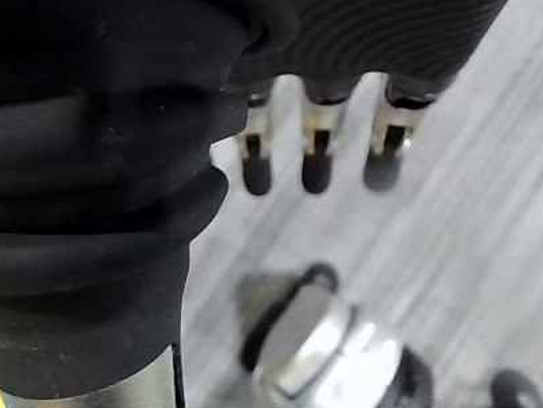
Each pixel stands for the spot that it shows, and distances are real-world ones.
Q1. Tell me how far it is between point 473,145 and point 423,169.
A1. Roughly 8.1 centimetres in a straight line.

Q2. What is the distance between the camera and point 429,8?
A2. Roughly 7.7 centimetres from the viewpoint.

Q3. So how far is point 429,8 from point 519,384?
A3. About 65.6 centimetres, straight-line.

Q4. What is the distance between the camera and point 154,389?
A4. About 7.7 centimetres from the camera.

